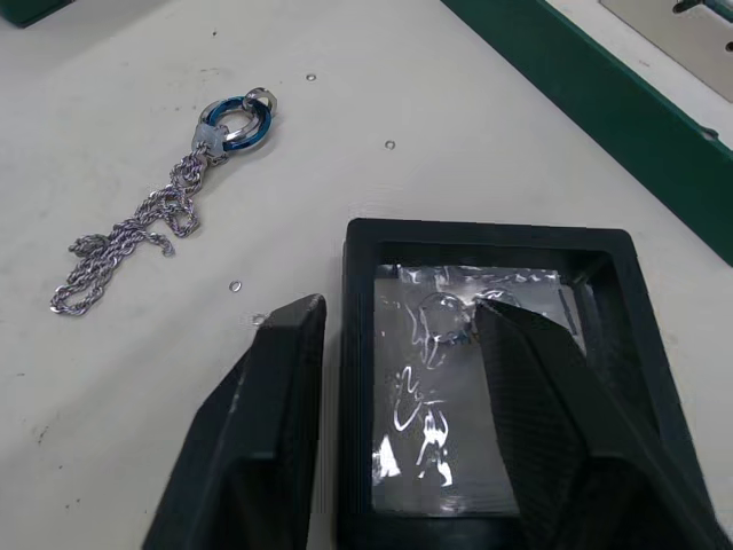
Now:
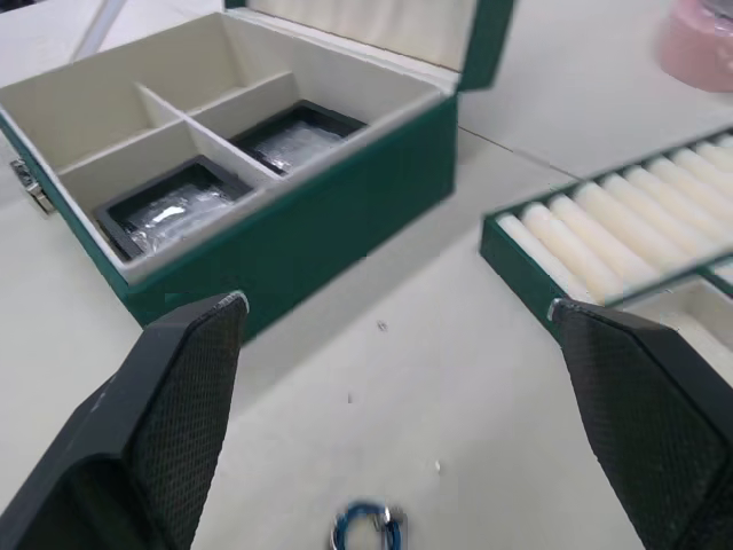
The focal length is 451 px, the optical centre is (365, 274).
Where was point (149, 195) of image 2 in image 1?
out of view
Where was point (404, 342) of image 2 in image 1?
out of view
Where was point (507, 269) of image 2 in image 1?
out of view
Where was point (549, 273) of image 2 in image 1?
out of view
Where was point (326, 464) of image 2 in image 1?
[197, 77]
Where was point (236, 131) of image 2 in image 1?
out of view
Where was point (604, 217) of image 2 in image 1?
out of view
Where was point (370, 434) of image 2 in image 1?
[241, 53]
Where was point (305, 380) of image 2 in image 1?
[167, 18]
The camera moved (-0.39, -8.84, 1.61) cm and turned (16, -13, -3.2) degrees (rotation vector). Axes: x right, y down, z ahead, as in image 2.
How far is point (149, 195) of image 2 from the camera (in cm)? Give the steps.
In image 1: out of view, so can't triangulate
Estimated depth ≈ 25.5 cm
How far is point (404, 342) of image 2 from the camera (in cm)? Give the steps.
In image 1: out of view, so can't triangulate
Estimated depth ≈ 18.6 cm
